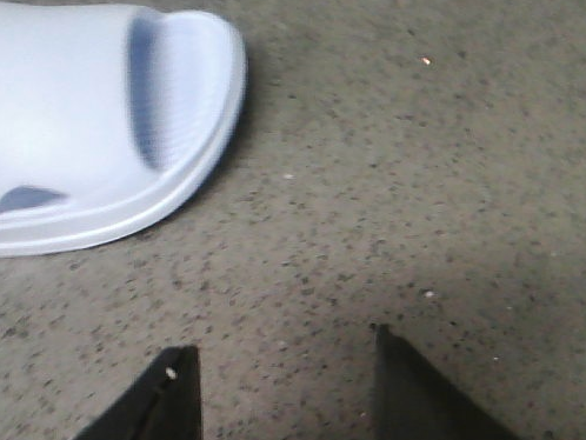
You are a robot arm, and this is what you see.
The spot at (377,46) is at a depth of 28.6 cm.
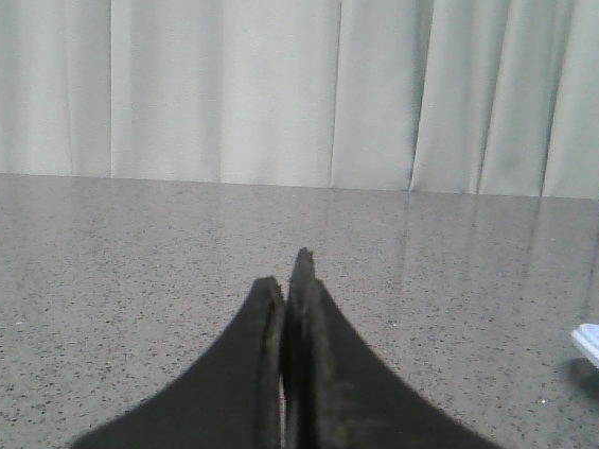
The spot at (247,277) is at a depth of 44.4 cm.
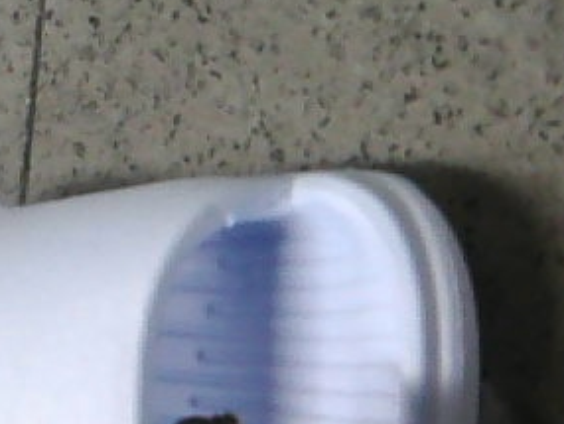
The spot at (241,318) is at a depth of 16.2 cm.
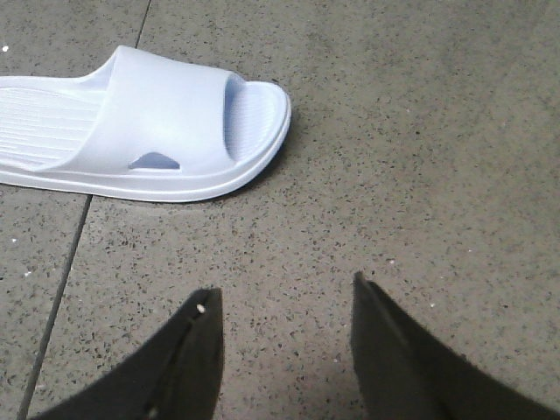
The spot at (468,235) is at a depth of 28.9 cm.
